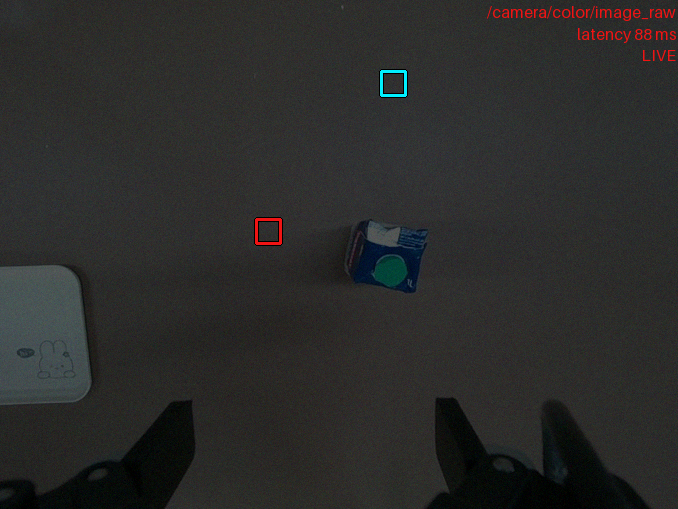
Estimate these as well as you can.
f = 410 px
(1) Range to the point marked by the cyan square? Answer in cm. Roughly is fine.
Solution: 59 cm
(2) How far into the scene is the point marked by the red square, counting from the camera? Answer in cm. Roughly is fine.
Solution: 62 cm
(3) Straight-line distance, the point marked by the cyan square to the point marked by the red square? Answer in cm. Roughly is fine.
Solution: 28 cm
